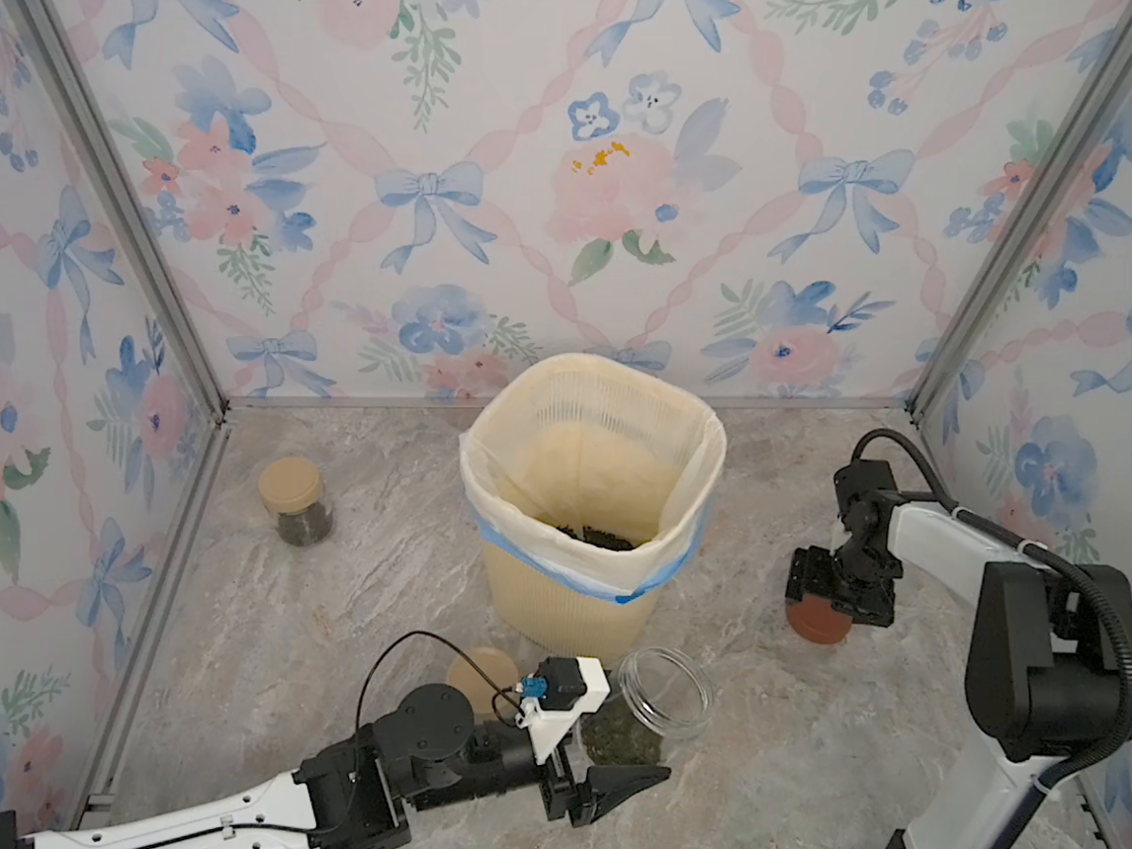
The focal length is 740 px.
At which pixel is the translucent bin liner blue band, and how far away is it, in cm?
(594, 484), 99.7 cm
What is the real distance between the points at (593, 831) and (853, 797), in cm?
30.3
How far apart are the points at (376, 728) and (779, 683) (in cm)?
59.4
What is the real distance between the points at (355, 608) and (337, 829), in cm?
47.7
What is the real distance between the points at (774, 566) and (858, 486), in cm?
23.5
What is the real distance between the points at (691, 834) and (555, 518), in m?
0.43
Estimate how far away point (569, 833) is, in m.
0.82
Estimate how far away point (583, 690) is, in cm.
54.2
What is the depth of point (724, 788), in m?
0.85
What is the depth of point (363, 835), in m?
0.54
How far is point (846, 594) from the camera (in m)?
0.87
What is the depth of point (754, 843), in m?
0.81
